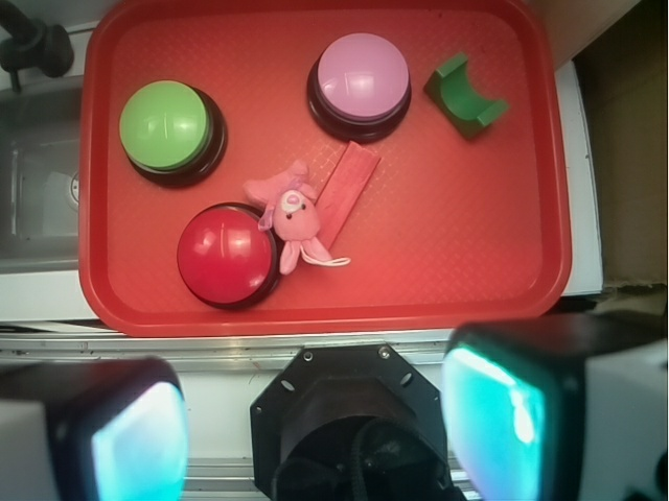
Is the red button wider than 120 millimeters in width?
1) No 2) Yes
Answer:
1) No
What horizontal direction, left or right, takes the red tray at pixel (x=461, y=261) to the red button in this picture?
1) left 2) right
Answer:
1) left
